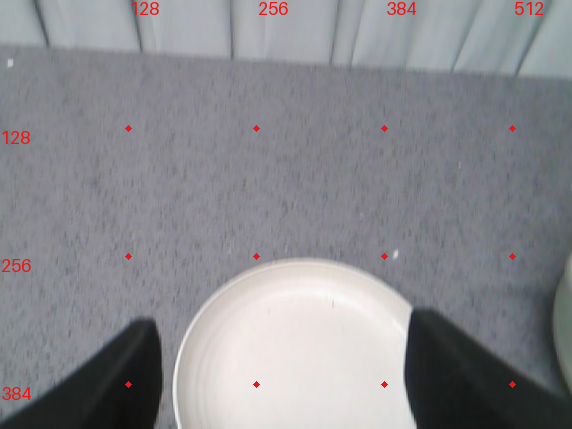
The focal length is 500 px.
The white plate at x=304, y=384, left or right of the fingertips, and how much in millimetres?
right: 19 mm

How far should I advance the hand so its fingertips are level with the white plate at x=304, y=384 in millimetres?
202 mm

